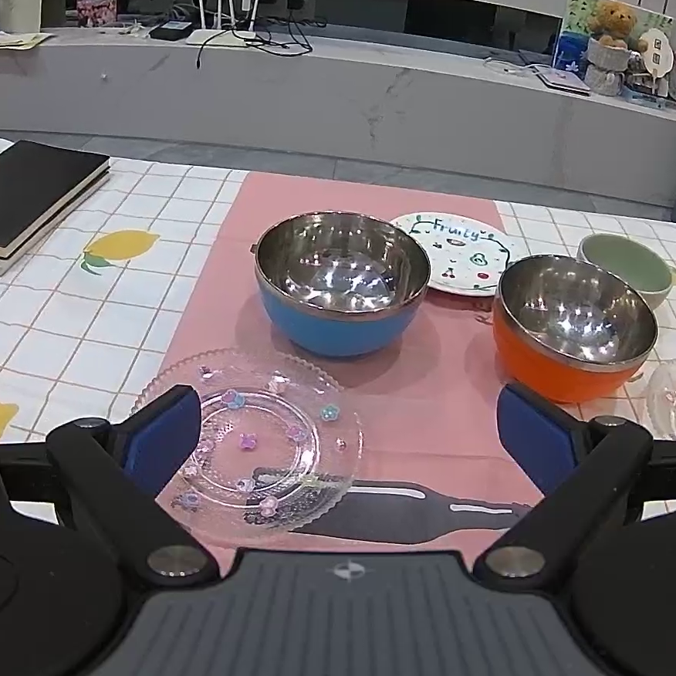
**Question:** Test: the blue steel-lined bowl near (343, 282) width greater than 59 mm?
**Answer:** Yes.

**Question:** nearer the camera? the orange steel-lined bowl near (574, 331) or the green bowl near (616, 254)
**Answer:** The orange steel-lined bowl.

